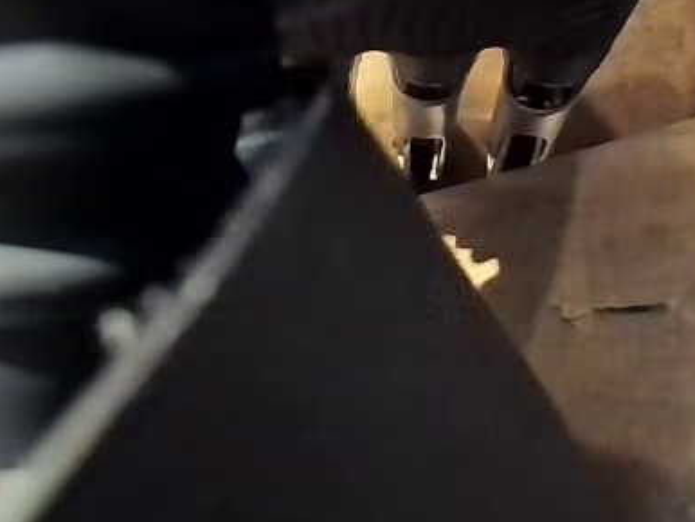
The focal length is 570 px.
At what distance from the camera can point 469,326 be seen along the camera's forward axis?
0.231 ft

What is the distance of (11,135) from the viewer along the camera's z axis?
0.164 feet

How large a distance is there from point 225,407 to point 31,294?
0.068 ft

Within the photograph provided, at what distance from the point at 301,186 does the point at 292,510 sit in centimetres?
3.2

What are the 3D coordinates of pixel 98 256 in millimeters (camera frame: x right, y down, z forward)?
(-23, 0, 57)

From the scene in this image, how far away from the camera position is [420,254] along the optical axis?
6.9cm

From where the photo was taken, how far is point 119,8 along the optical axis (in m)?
0.050

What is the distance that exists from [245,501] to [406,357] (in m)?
0.023

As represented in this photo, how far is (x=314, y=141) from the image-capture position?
0.205 feet

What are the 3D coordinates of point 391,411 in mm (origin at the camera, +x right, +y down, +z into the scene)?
(5, 17, 61)

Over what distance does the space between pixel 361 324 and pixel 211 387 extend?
1.7cm

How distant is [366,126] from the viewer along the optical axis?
7.2 centimetres

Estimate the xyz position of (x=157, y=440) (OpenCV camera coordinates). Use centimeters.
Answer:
(-1.5, 1.5, 4.6)

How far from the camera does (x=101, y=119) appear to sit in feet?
0.171

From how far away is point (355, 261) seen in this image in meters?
0.062

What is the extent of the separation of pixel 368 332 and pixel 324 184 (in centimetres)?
1.6

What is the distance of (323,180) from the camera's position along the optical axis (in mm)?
62
